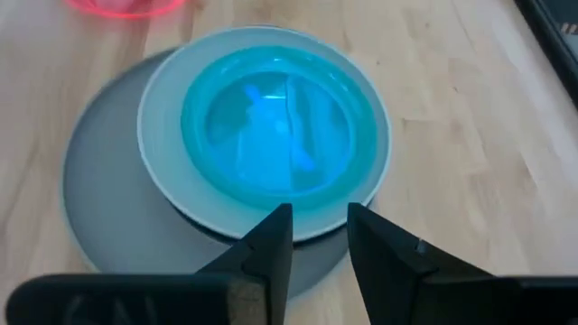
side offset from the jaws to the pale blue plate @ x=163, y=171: left 94 mm
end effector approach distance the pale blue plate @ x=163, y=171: 81 mm
